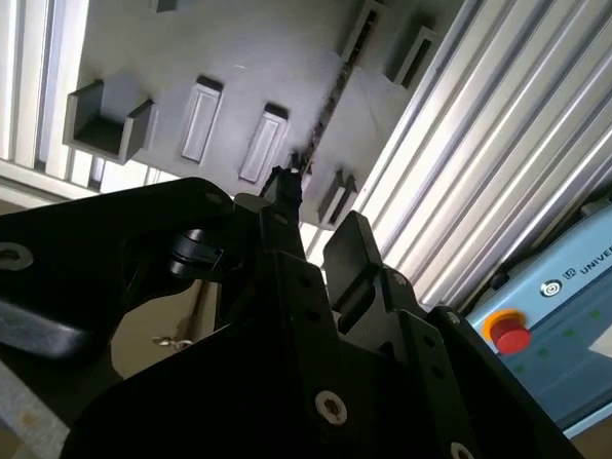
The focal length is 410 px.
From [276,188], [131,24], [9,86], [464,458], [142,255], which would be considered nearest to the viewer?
[464,458]

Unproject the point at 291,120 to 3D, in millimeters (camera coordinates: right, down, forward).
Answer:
(-10, -75, 281)

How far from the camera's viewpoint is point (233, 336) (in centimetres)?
7.8

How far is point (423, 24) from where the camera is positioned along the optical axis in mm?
253

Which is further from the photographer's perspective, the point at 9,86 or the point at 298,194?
the point at 9,86

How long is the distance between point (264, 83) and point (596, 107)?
9.30 inches

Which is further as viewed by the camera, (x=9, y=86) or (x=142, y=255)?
(x=9, y=86)

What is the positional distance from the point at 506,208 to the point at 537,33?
5.15 inches

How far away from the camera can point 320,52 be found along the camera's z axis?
259 millimetres

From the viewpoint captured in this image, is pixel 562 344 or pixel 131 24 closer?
pixel 131 24

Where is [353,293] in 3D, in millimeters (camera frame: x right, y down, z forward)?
(14, 19, 119)

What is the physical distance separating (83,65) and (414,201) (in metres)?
0.255

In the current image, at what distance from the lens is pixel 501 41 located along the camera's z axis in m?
0.265

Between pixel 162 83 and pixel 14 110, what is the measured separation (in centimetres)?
11.0

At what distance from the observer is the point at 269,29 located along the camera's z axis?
9.89 inches

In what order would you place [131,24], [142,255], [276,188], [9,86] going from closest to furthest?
[142,255]
[276,188]
[131,24]
[9,86]

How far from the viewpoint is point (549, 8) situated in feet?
0.840

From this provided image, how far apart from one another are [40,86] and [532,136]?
1.148 feet

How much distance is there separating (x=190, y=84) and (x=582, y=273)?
1.071ft

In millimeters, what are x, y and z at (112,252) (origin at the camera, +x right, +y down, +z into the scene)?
(-37, 4, 77)

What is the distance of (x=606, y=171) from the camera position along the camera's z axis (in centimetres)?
31.6

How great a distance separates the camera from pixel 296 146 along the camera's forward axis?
291 mm

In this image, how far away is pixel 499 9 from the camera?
0.256 m
